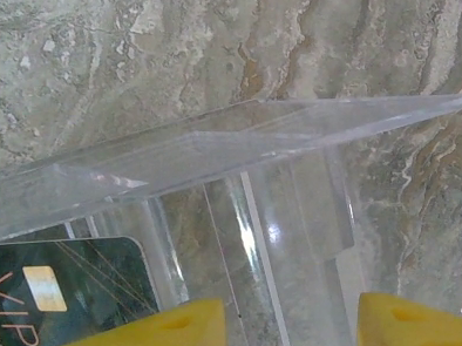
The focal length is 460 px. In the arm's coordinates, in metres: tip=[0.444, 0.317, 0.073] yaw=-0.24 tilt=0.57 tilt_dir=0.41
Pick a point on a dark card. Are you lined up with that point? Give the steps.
Dark card: pixel (48, 294)
Spot straight below the gripper: (213, 244)
Error right in the image ≈ -0.045 m
Error up in the image ≈ 0.006 m, after correcting for the viewing angle (in raw pixels, the point is below the landing spot)
Image right, in the arm's axes = (cos(yaw), sin(yaw)) = (cos(-0.24), sin(-0.24)) = (0.971, -0.238)
Image up, in the arm's axes = (-sin(yaw), cos(yaw)) = (0.238, 0.971)
Move = error right × image right + error up × image up = -0.045 × (0.971, -0.238) + 0.006 × (0.238, 0.971) = (-0.042, 0.017) m
Goal = tip + move = (0.444, 0.317) + (-0.042, 0.017) = (0.402, 0.334) m
Length of the move = √((-0.042)² + 0.017²) = 0.045 m
Lined up (within 0.02 m)? 0.045 ≥ 0.02, so no
